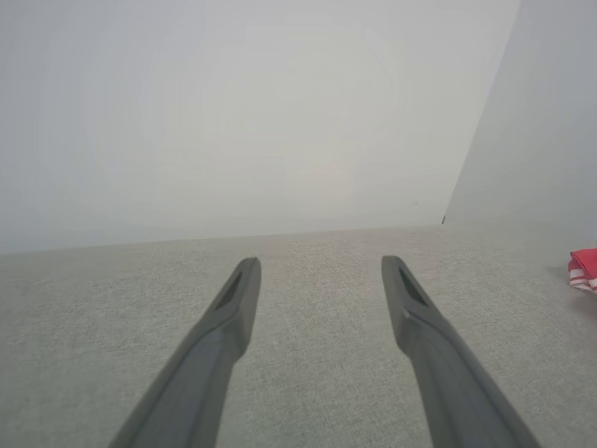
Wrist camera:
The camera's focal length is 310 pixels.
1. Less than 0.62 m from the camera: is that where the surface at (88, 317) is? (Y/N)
Y.
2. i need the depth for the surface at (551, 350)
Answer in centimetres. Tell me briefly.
Relative to the camera, the surface at (551, 350) sits at a depth of 22.6 cm.
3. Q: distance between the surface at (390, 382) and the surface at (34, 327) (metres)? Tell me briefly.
The Euclidean distance from the surface at (390, 382) to the surface at (34, 327) measures 0.274 m.
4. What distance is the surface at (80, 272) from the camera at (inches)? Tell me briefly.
Looking through the camera, the surface at (80, 272) is about 12.3 in away.
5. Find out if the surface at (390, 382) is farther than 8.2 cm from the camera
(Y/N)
Y.
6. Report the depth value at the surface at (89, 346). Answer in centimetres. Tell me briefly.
Measured from the camera, the surface at (89, 346) is 23.1 cm away.
